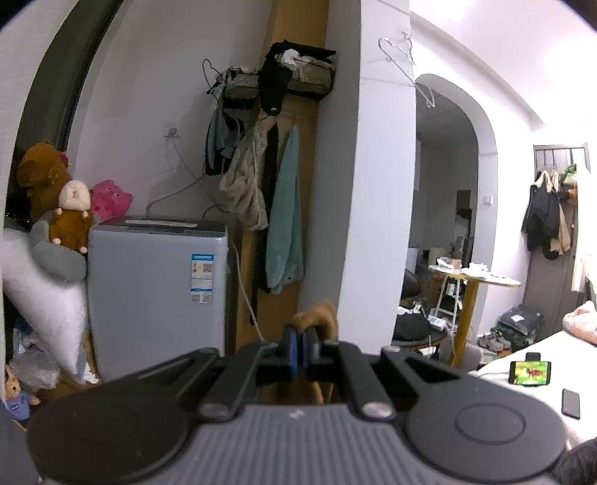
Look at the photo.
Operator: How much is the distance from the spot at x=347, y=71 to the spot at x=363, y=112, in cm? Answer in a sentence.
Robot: From the spot at x=347, y=71 to the spot at x=363, y=112 it is 21.5 centimetres.
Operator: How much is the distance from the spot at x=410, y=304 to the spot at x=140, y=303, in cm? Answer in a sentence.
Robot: From the spot at x=410, y=304 to the spot at x=140, y=303 it is 114.7 centimetres.
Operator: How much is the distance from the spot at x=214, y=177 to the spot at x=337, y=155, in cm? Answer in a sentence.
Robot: From the spot at x=214, y=177 to the spot at x=337, y=155 it is 55.2 centimetres.
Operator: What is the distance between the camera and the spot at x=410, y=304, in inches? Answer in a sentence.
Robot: In camera coordinates, the spot at x=410, y=304 has a depth of 49.5 inches.
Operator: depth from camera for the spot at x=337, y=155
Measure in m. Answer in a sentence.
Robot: From where the picture was taken, the spot at x=337, y=155 is about 0.839 metres away.
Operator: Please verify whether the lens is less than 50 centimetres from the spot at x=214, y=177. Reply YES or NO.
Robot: NO
